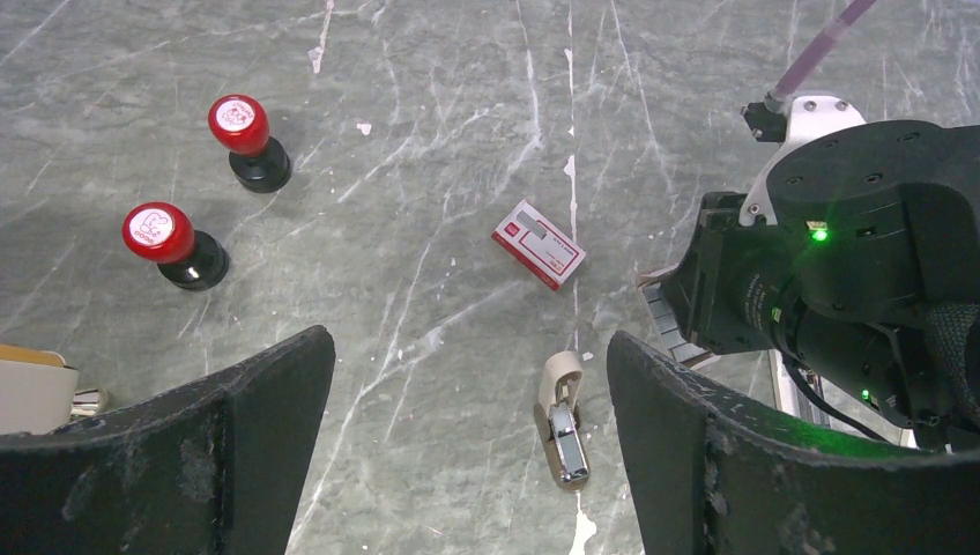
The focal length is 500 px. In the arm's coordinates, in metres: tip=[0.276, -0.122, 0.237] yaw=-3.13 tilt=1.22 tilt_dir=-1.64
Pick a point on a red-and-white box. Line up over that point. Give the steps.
Red-and-white box: pixel (528, 236)
Spot straight below the gripper: (420, 401)
Offset right in the picture ≈ 0.077 m
Offset up in the picture ≈ 0.128 m
Picture right, in the arm's axes = (cos(yaw), sin(yaw)) = (cos(-3.13), sin(-3.13)) = (-1.000, -0.012)
Picture up, in the arm's axes = (-sin(yaw), cos(yaw)) = (0.012, -1.000)
Move = offset right × picture right + offset up × picture up = 0.077 × (-1.000, -0.012) + 0.128 × (0.012, -1.000) = (-0.075, -0.129) m
Target = tip + move = (0.276, -0.122) + (-0.075, -0.129) = (0.201, -0.251) m
Distance to move = √((-0.075)² + (-0.129)²) = 0.149 m
Lined up before moving (within 0.02 m)? 0.149 ≥ 0.02, so no
